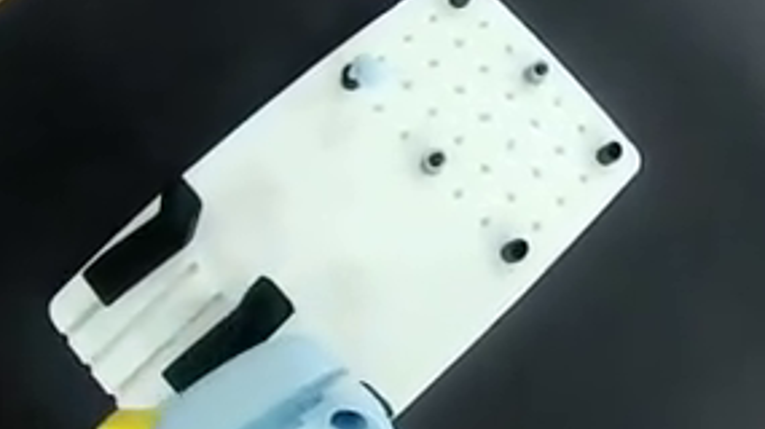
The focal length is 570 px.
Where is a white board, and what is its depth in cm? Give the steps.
Pixel: (328, 202)
Endpoints: (243, 123), (455, 358)
Span in the image = √((455 − 243)² + (358 − 123)²) = 316 px
Physical span ≈ 15.9 cm
Depth = focal length × physical span / span in the image = 570 × 15.9 / 316 = 28.7 cm
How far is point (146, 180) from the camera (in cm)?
26.8
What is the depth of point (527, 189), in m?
0.29
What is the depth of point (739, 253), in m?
0.32
